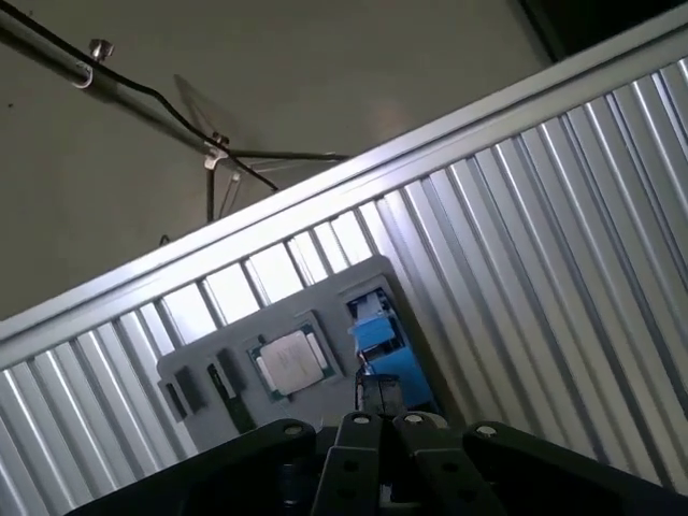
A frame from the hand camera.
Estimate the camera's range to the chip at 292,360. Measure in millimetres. 323
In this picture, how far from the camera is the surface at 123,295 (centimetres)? 34
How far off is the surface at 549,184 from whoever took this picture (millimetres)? 340
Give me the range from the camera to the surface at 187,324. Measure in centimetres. 34
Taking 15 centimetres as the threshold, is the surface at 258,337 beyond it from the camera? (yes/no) Yes
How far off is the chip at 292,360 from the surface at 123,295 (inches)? 6
